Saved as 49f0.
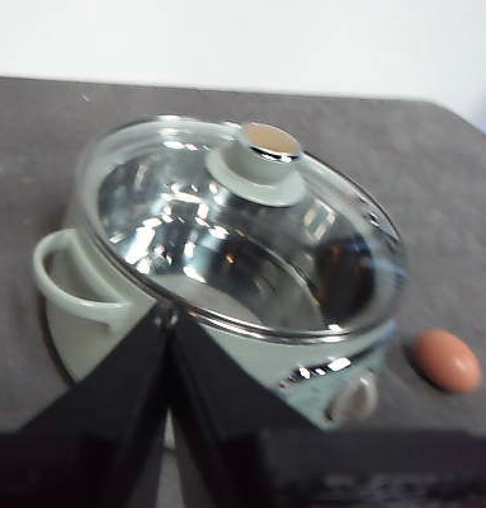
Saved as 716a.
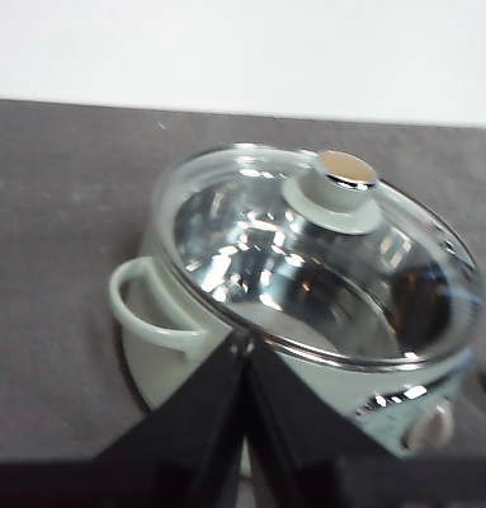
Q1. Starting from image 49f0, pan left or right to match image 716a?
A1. left

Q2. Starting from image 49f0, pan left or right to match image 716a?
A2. left

